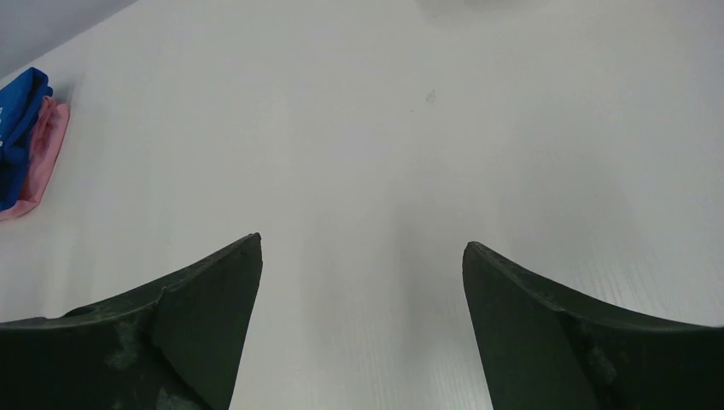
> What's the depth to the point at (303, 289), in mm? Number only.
321
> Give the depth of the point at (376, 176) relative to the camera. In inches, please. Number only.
13
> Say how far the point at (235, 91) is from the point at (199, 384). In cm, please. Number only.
39
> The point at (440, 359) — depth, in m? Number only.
0.26
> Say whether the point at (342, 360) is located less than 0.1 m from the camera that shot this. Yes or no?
no
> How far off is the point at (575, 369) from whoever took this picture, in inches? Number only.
3
